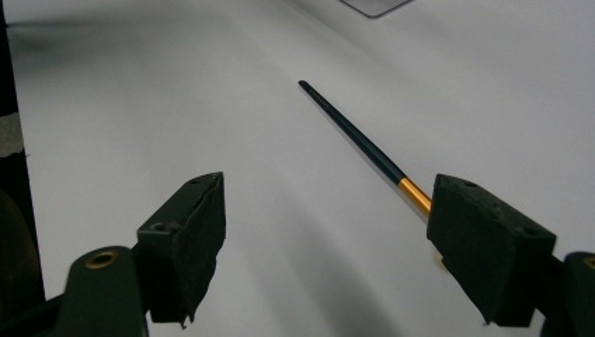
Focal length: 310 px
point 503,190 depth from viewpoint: 15.9 cm
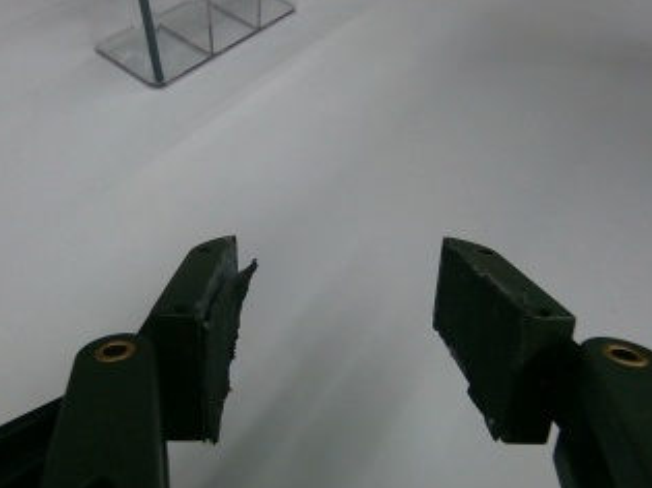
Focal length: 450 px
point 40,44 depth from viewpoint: 25.4 cm
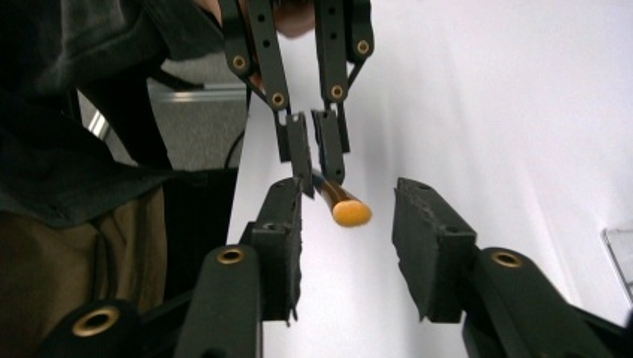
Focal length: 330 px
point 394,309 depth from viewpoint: 23.1 cm
